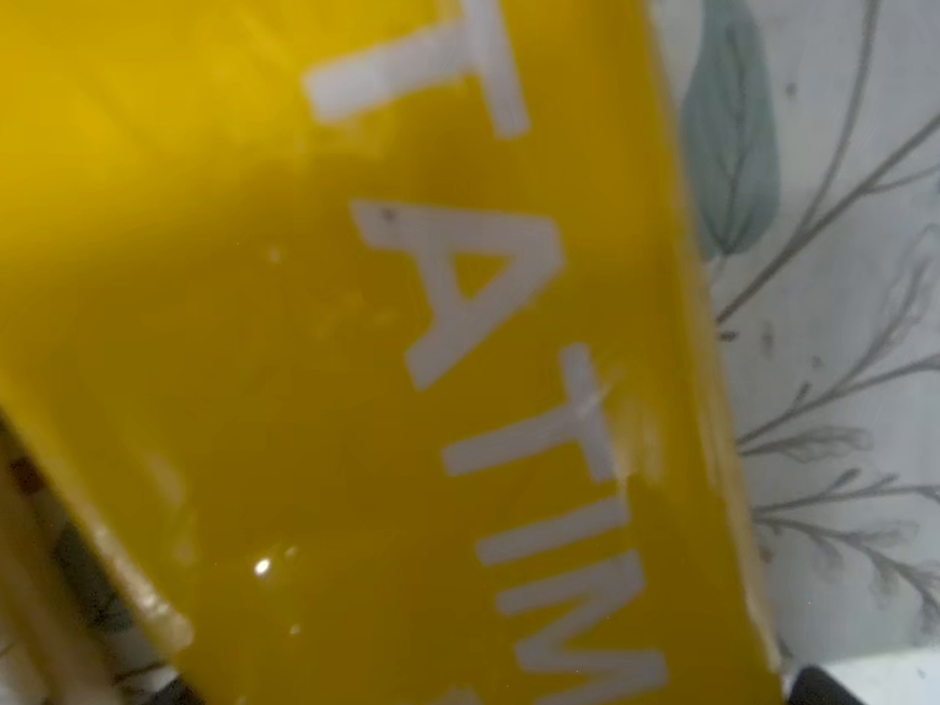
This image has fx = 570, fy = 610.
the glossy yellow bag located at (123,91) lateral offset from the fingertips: left 36mm
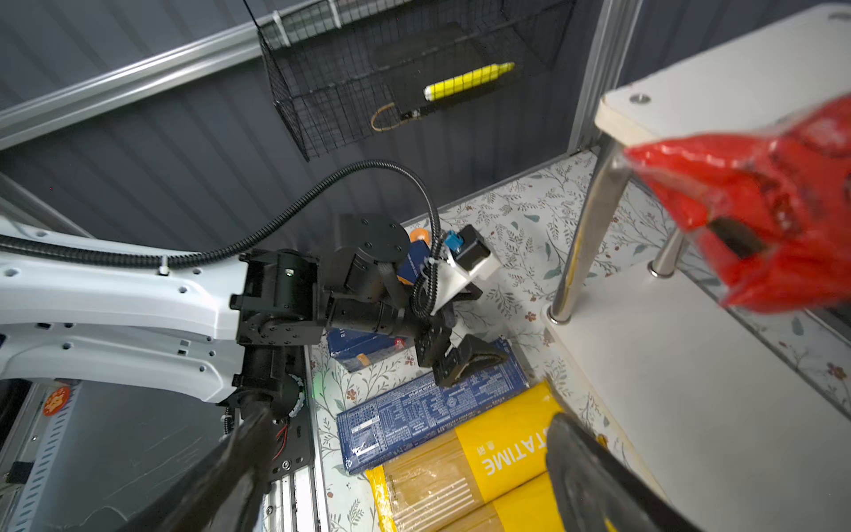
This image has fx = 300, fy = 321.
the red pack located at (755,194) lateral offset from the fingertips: right 123mm
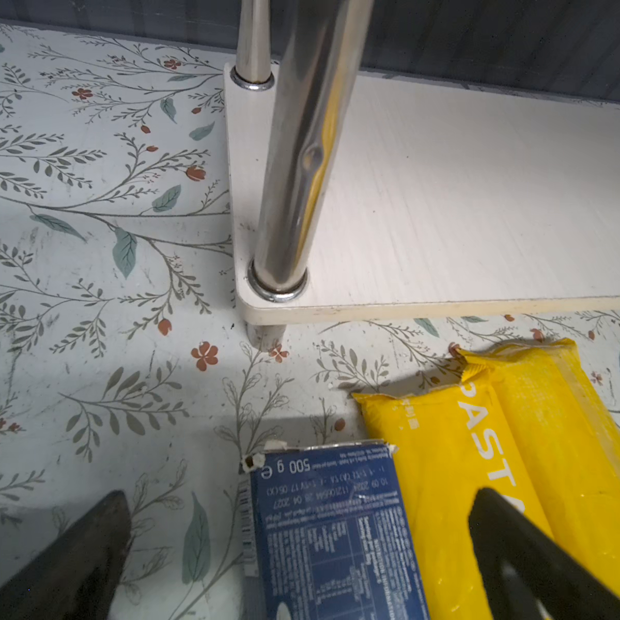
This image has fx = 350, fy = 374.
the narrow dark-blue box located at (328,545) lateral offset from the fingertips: right 13mm
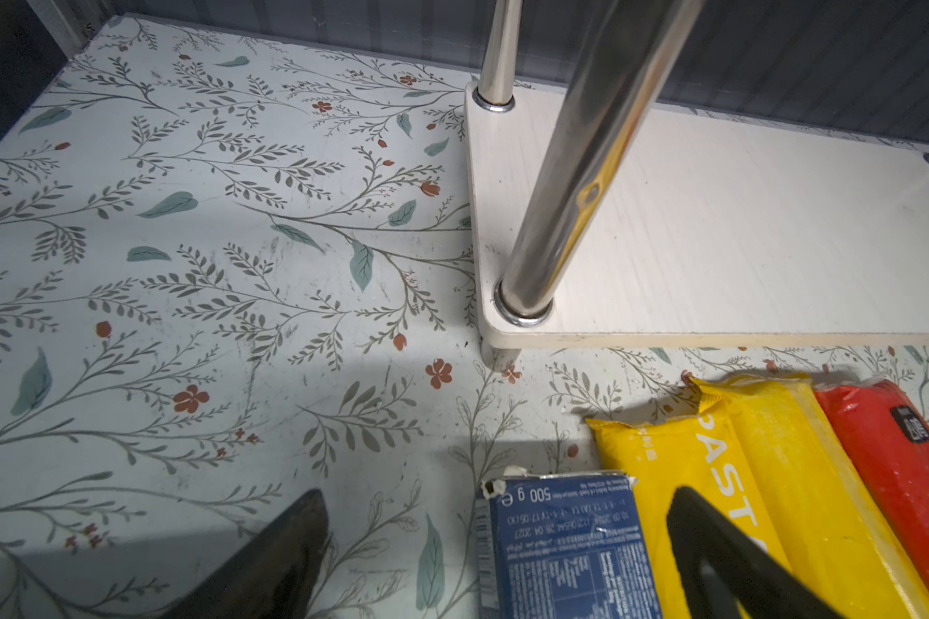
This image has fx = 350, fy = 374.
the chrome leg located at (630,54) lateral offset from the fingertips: right 29mm
